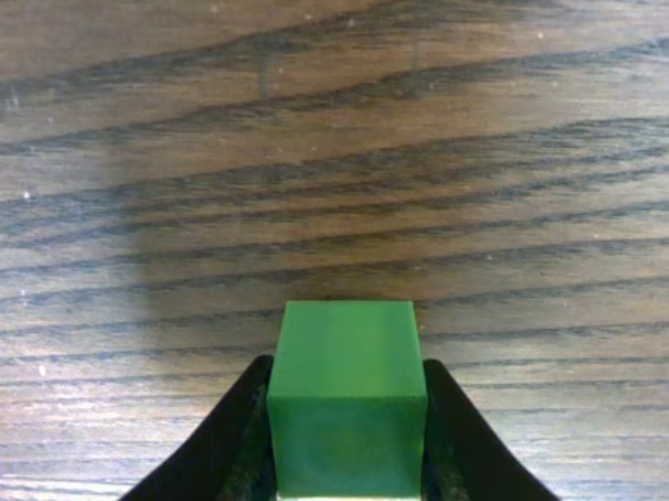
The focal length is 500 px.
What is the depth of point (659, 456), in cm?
11.7
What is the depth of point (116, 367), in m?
0.11
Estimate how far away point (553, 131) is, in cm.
8.5
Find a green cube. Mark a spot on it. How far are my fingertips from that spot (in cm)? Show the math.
Where the fingertips would meet: at (355, 385), depth ≈ 9.9 cm
Green cube: at (348, 395), depth ≈ 7.6 cm
Forward = object depth − fingertip depth = 7.6 − 9.9 = -2.3 cm
Right of the fingertips ≈ -0.1 cm
Down from the fingertips ≈ -0.6 cm
Total distance = √(forward² + right² + down²) = √((-2.3)² + (-0.1)² + (-0.6)²) = 2.4 cm
